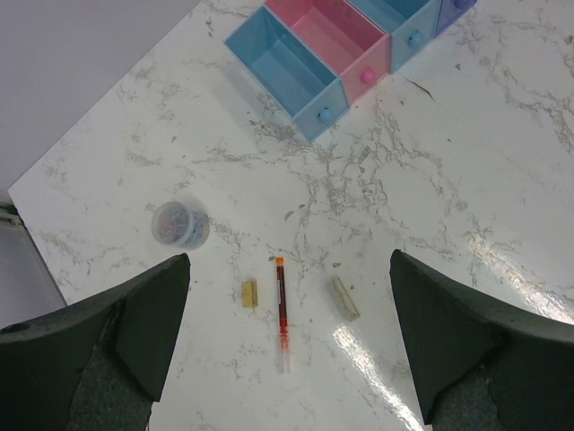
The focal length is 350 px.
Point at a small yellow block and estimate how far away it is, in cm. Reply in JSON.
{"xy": [249, 286], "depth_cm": 44.5}
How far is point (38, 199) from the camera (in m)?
0.592
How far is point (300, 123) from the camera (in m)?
0.433
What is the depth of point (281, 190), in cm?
48.1
